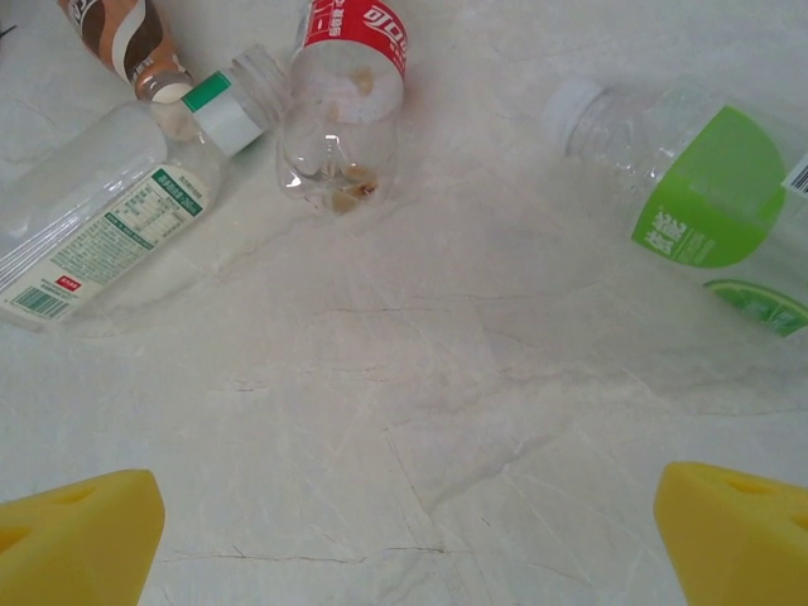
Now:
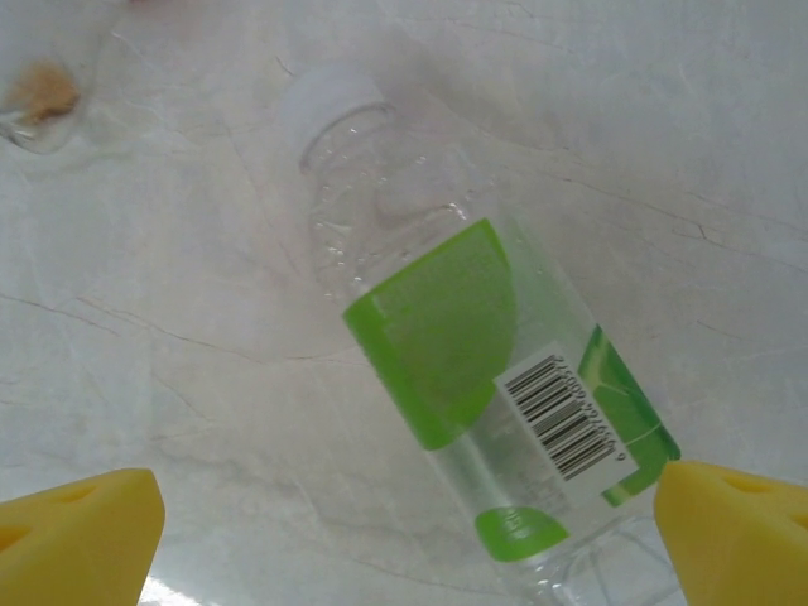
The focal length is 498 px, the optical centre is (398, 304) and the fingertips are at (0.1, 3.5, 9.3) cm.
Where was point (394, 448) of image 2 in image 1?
[689, 322]
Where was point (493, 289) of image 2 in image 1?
[753, 136]
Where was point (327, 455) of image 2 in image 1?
[639, 343]
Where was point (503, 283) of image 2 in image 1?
[757, 132]
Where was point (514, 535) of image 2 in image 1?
out of view
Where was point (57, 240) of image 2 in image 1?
[387, 265]
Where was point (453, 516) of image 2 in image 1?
[761, 358]
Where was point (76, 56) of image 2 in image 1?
[384, 155]
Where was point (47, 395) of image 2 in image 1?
[412, 367]
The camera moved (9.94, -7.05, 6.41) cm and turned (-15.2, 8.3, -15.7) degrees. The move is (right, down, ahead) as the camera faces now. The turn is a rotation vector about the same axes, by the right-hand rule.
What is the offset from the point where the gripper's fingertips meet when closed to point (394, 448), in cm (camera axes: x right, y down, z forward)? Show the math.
Match in image 1: (689, 322)
Lens distortion: small
Without the rotation = (689, 322) rotated by (15.2, -8.3, 15.7) degrees = (604, 258)
Parallax in x = 604 - 394 = 210 px
Pixels from centre = 604 - 398 = 206 px
Depth = (focal length × move right - pixels from centre × move ahead) / parallax = (498 × 9.94 - 206 × 6.41) / 210 = (4950.12 - 1320.46) / 210 = 3629.66 / 210 = 17.3 cm
Right of the camera = (x - centre x) × depth / focal length = (394 - 398) × 17.3 / 498 = -0.1 cm
Down from the camera = (y - centre y) × depth / focal length = (448 - 304) × 17.3 / 498 = 5.0 cm
Offset = (right, down, depth) - fingertips = (-0.1, 5.0, 17.3) - (0.1, 3.5, 9.3) = (-0.2, 1.5, 8.0) cm
Is that point where the fingertips would close? no
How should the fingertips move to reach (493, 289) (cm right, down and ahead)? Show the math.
Match in image 1: (753, 136)
Lens distortion: small
Without the rotation = (753, 136) rotated by (15.2, -8.3, 15.7) degrees = (732, 98)
Parallax in x = 732 - 493 = 239 px
Pixels from centre = 732 - 398 = 334 px
Depth = (focal length × move right - pixels from centre × move ahead) / parallax = (498 × 9.94 - 334 × 6.41) / 239 = (4950.12 - 2140.94) / 239 = 2809.18 / 239 = 11.8 cm
Right of the camera = (x - centre x) × depth / focal length = (493 - 398) × 11.8 / 498 = 2.3 cm
Down from the camera = (y - centre y) × depth / focal length = (289 - 304) × 11.8 / 498 = -0.4 cm
Offset = (right, down, depth) - fingertips = (2.3, -0.4, 11.8) - (0.1, 3.5, 9.3) = (2.2, -3.9, 2.5) cm
Is that point where the fingertips would close? no
